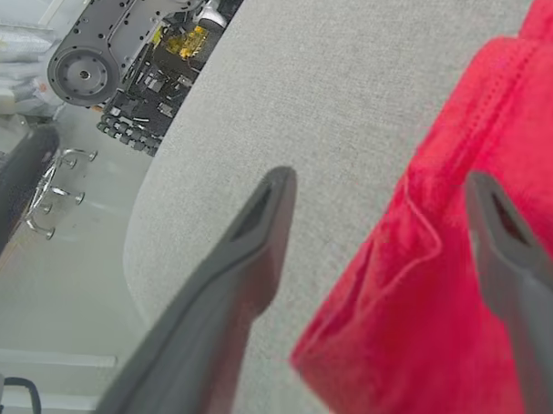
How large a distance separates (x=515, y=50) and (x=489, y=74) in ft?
0.04

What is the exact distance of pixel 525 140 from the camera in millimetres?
122

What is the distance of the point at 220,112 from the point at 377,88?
148 millimetres

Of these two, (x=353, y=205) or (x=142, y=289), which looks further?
(x=142, y=289)

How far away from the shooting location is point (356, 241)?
0.19 meters

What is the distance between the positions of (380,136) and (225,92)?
0.564 ft

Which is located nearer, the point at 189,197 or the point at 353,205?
the point at 353,205

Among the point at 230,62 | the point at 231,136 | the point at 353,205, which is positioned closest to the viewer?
the point at 353,205

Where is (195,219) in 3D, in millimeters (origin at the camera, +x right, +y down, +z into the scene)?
(-49, 7, 302)

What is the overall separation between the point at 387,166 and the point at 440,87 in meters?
0.04

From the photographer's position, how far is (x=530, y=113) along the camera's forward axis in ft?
0.41

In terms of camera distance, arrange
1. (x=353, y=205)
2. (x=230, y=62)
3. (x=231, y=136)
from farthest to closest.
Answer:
(x=230, y=62)
(x=231, y=136)
(x=353, y=205)

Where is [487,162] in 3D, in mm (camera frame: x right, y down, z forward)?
(66, -14, 129)

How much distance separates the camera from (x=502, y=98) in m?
0.13

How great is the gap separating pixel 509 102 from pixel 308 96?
0.14 m

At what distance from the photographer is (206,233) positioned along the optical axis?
0.28 m

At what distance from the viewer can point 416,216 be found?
0.455ft

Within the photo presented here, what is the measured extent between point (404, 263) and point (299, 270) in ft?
0.28

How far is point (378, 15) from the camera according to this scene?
0.24 meters

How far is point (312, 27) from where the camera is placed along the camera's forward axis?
28.7cm

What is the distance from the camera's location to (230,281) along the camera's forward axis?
0.08m

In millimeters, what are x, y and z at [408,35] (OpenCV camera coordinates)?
(66, -88, 213)
